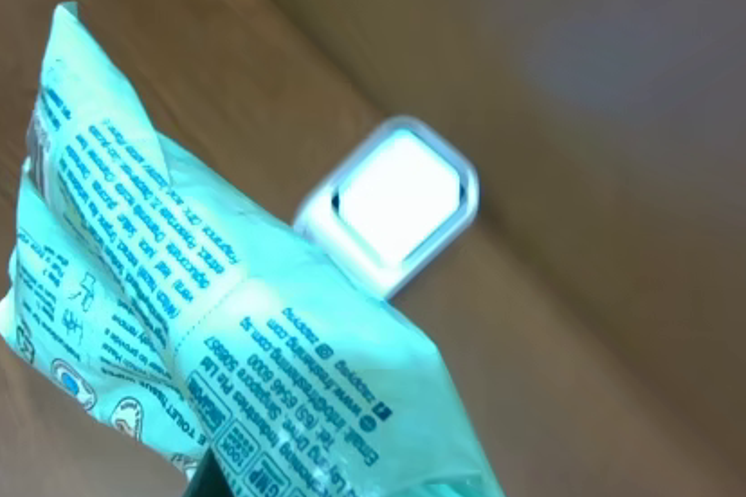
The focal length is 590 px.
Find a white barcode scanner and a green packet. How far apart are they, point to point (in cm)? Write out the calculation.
White barcode scanner: pixel (391, 206), depth ≈ 42.3 cm
Green packet: pixel (179, 310), depth ≈ 8.1 cm
Gap in the image plane ≈ 9.4 cm
Depth gap = 42.3 − 8.1 = 34.2 cm
Straight-line distance = √(gap in the image plane² + depth gap²) = √(9.4² + 34.2²) = 35.5 cm
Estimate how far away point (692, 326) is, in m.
0.404
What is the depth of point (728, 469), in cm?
43.3
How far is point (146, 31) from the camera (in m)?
0.576
